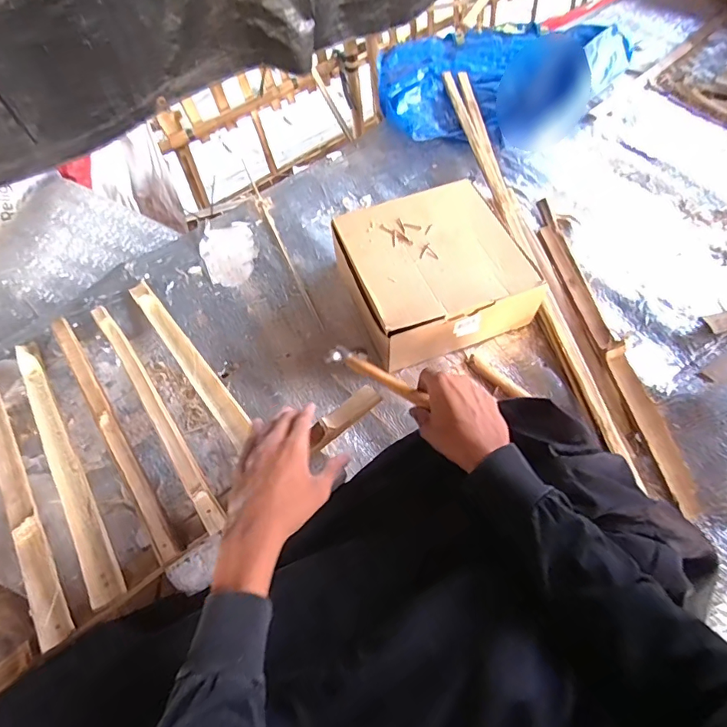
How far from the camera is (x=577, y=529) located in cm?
41.3

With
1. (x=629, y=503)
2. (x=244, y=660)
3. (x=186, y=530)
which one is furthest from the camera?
(x=186, y=530)

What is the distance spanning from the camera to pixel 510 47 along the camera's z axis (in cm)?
107.0

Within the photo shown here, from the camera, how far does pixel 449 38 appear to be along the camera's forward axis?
1.133m

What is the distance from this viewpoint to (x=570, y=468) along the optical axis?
1.545ft

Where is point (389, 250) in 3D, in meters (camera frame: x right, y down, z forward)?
(0.040, -0.176, 0.712)

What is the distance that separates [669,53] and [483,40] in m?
0.448

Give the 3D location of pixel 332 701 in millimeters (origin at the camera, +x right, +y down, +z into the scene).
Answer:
(-27, 287, 387)

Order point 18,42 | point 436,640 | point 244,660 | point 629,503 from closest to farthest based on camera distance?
point 244,660 < point 436,640 < point 629,503 < point 18,42

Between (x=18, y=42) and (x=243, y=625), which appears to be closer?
(x=243, y=625)

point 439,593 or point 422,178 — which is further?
point 422,178

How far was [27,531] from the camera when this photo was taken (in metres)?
0.543

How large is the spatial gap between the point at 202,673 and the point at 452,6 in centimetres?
197.1

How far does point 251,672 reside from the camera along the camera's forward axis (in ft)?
1.195

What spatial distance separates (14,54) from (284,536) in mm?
1027

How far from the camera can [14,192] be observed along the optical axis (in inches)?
41.94

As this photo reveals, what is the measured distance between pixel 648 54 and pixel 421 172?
0.710 m

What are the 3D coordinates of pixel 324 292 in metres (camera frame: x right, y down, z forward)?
(-0.070, -0.126, 0.809)

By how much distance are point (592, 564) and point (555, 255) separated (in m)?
0.552

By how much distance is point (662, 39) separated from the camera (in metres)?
1.145

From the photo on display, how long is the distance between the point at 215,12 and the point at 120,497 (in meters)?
1.093

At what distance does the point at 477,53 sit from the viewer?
1076 millimetres

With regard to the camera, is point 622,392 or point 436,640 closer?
point 436,640
